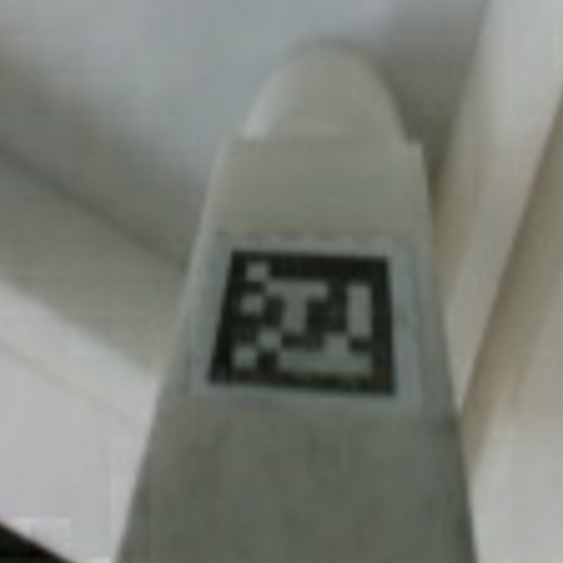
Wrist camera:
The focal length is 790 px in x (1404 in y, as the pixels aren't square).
| the point at (x=294, y=299)-to-leg seen at (x=329, y=92) depth gap | 4.9cm |
| camera-to-point at (x=284, y=113) distance | 13.7cm |
| the point at (x=2, y=138) depth from viewpoint | 15.0cm |
